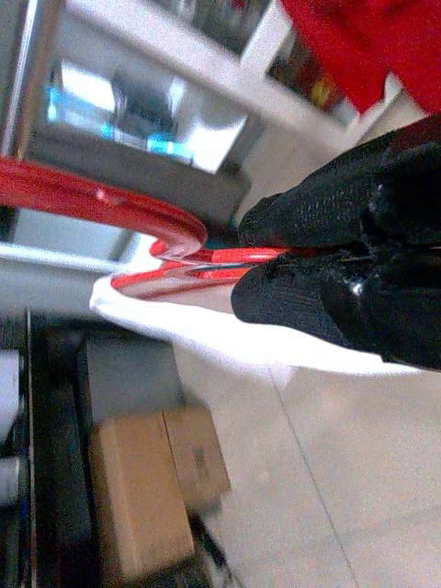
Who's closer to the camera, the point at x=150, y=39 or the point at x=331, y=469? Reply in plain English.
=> Checking the point at x=150, y=39 against the point at x=331, y=469, the one with less depth is the point at x=150, y=39.
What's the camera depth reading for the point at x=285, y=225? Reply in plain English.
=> From the viewpoint of this photo, the point at x=285, y=225 is 72 mm away.
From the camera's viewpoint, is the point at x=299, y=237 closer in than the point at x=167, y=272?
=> Yes.
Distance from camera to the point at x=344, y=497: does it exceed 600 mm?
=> Yes.
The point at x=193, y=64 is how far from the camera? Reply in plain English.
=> The image puts the point at x=193, y=64 at a depth of 722 mm.
